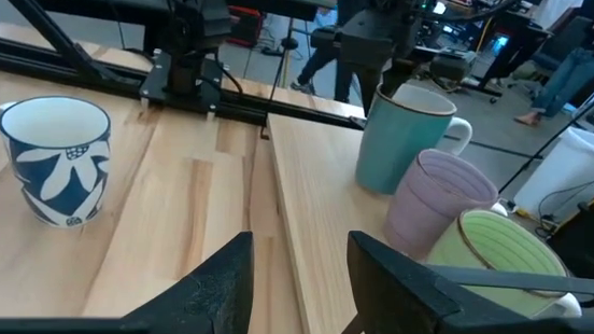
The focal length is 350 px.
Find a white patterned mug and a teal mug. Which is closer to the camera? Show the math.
White patterned mug: pixel (55, 127), depth ≈ 33.6 cm
Teal mug: pixel (411, 119), depth ≈ 38.2 cm
Depths: 33.6 < 38.2
Answer: white patterned mug
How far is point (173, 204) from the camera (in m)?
0.42
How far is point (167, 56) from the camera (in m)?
0.66
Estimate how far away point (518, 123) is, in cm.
384.6
